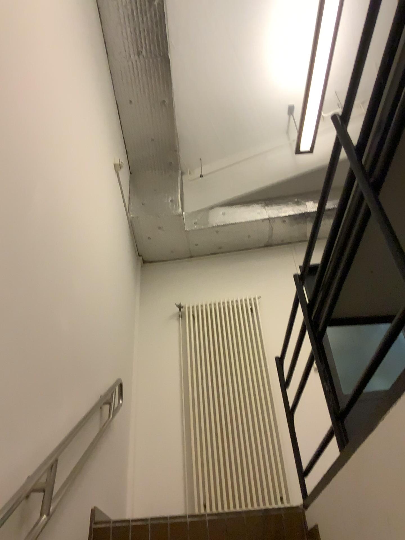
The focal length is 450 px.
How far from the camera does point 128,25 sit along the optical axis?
3.70m

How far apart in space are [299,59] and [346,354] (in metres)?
2.95

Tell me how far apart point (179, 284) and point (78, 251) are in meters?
2.41

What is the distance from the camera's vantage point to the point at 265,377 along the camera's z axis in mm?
4012

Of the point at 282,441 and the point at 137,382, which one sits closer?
the point at 282,441

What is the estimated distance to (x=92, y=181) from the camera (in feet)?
10.1

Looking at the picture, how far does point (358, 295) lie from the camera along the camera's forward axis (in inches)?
86.7

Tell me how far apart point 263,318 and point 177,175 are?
5.97 feet

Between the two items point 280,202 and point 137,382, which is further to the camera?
point 280,202

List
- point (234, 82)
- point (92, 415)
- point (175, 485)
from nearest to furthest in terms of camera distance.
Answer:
point (92, 415)
point (175, 485)
point (234, 82)

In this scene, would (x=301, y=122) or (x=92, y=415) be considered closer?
(x=92, y=415)

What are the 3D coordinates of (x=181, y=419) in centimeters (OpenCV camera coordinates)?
(-18, 138, 396)

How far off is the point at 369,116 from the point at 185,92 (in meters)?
3.50

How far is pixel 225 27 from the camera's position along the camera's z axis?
4.13 m

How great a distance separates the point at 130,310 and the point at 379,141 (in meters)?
3.68

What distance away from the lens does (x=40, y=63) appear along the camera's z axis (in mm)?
2076

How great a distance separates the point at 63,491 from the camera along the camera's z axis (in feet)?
6.61

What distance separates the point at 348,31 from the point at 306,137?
1.06 metres

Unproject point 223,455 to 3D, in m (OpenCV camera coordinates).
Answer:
(0.18, 1.57, 3.67)

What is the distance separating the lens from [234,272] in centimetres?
486

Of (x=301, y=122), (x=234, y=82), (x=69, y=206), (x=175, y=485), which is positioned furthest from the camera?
(x=234, y=82)

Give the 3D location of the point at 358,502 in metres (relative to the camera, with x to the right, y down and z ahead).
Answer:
(0.53, 0.80, 1.50)

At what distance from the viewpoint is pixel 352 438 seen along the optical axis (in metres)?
1.76
